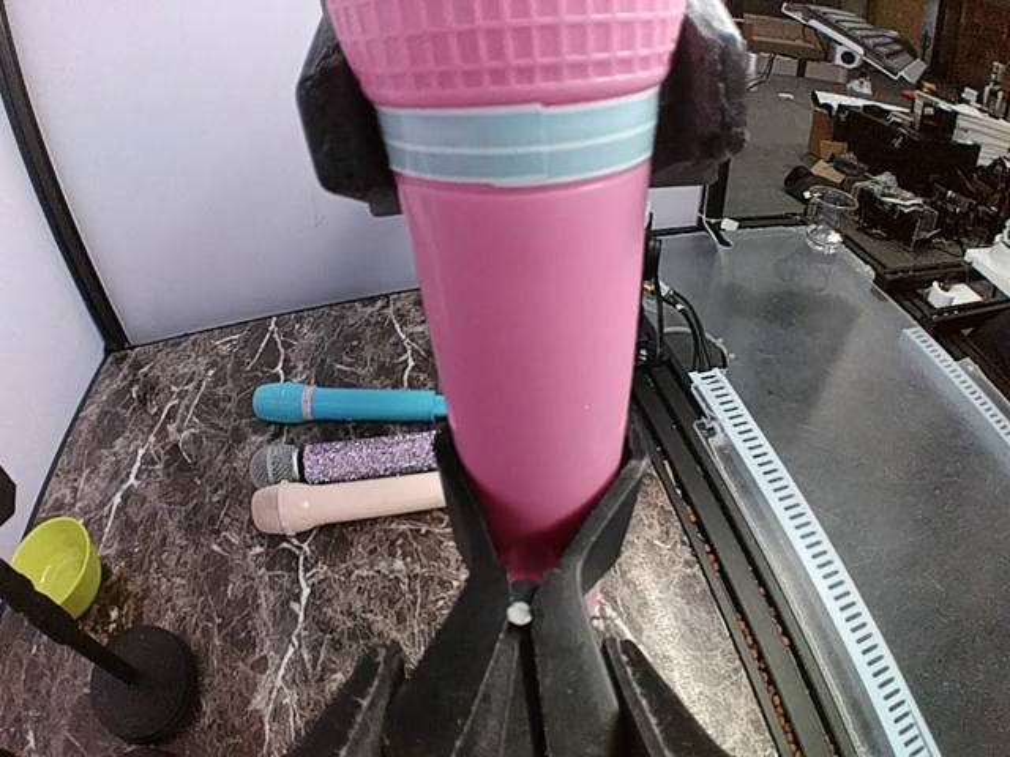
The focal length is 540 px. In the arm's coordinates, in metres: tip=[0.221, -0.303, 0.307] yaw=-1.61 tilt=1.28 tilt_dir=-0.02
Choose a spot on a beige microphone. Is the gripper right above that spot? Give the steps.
Beige microphone: pixel (289, 508)
Going straight down, the gripper lands at: (505, 667)
Error right in the picture ≈ -0.197 m
Error up in the picture ≈ 0.224 m
Picture right, in the arm's axes = (cos(yaw), sin(yaw)) = (cos(-1.61), sin(-1.61)) = (-0.039, -0.999)
Picture up, in the arm's axes = (-sin(yaw), cos(yaw)) = (0.999, -0.039)
Move = error right · picture right + error up · picture up = -0.197 · (-0.039, -0.999) + 0.224 · (0.999, -0.039) = (0.231, 0.188) m
Target = tip + move = (0.221, -0.303) + (0.231, 0.188) = (0.452, -0.115) m
Distance to move = √(0.231² + 0.188²) = 0.298 m
Lined up (within 0.02 m)? 0.298 ≥ 0.02, so no
